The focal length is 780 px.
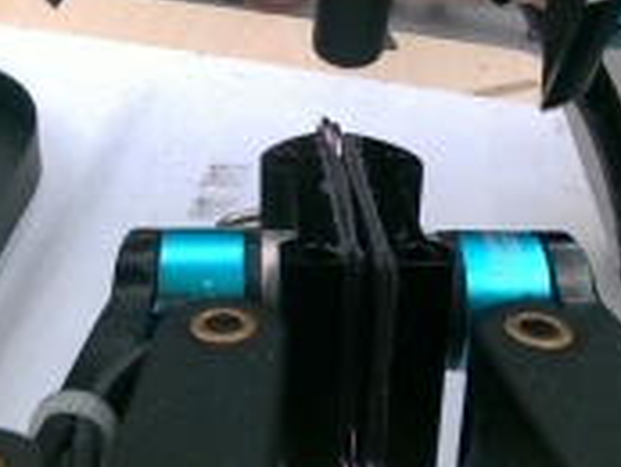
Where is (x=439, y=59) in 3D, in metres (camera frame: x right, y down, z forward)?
(0.097, -0.132, 0.588)

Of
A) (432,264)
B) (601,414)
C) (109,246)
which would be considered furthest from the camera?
(109,246)

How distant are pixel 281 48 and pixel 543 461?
53.8 centimetres

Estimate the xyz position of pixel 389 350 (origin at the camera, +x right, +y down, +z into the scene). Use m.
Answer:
(0.008, 0.012, 0.084)

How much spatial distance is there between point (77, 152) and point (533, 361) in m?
0.387

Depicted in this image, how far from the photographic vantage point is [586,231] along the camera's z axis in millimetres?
436

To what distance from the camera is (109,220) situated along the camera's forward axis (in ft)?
1.266

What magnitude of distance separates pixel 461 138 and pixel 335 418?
42.4cm

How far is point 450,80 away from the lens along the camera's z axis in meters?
0.564

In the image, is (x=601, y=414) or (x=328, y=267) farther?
(x=328, y=267)

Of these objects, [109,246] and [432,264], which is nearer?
[432,264]

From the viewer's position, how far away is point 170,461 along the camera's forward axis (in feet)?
0.180

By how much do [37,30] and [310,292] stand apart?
496 mm

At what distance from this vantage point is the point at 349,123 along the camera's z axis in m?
0.488

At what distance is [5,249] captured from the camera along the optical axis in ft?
1.185

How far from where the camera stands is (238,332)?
7.2cm

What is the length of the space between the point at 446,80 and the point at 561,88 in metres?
0.429

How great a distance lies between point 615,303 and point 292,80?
24.2 cm

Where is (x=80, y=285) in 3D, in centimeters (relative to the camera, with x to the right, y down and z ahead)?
(-10.5, 2.3, 35.2)

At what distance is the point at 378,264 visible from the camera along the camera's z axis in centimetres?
8.3

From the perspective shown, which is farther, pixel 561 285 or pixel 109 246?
pixel 109 246

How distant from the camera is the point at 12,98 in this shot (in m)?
0.420

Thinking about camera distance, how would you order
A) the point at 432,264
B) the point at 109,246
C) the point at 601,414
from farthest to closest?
the point at 109,246 > the point at 432,264 > the point at 601,414
